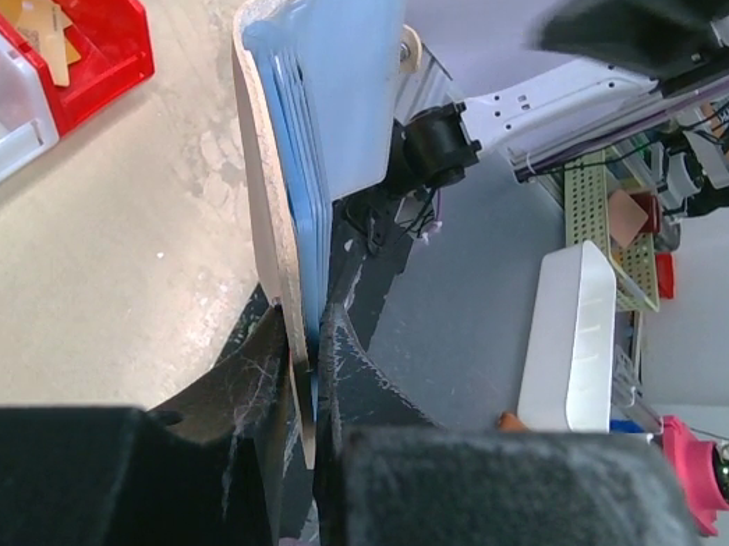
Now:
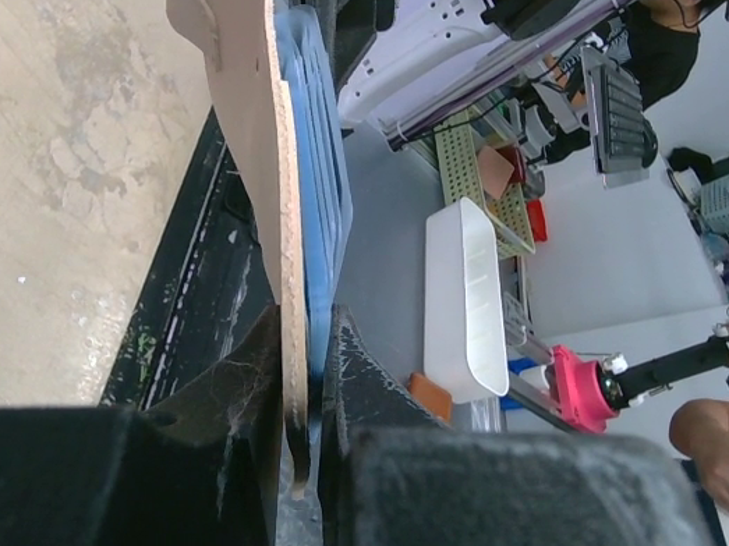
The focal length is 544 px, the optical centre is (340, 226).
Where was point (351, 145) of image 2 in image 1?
[476, 172]
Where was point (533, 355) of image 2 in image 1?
[639, 420]
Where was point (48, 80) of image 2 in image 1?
[207, 78]
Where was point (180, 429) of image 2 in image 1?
on the gripper
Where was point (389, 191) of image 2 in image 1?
[508, 222]
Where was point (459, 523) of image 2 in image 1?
on the gripper
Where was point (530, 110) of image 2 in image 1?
[675, 157]
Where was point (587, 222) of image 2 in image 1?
[725, 286]
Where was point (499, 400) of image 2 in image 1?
hidden
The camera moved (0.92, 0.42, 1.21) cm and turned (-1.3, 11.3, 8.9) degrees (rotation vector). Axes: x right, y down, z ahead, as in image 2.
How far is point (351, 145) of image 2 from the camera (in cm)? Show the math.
Same point in image 1: (476, 172)
Lens distortion: small
Corrected for the turn = (476, 172) rotated by (1.3, -11.3, -8.9) degrees = (356, 149)
Parallax in x = 356 − 351 = 5 px, too small to triangulate
Depth ≈ 89.2 cm
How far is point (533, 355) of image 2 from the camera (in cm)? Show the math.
Same point in image 1: (639, 420)
Lens distortion: small
Corrected for the turn = (639, 420) rotated by (1.3, -11.3, -8.9) degrees = (533, 354)
Parallax in y = 354 − 355 = -1 px, too small to triangulate
Depth ≈ 104.6 cm
